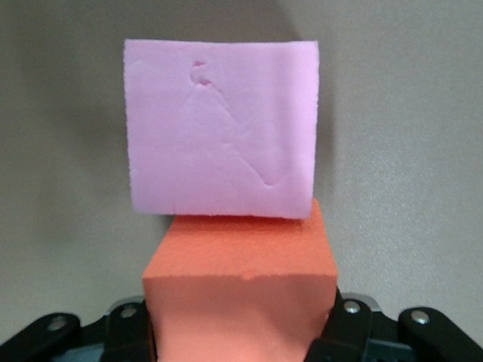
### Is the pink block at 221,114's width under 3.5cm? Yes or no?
No.

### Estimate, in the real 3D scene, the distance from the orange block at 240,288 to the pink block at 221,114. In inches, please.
About 2in.

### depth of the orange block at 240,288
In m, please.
About 0.11m.

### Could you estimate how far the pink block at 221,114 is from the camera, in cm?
About 12cm.

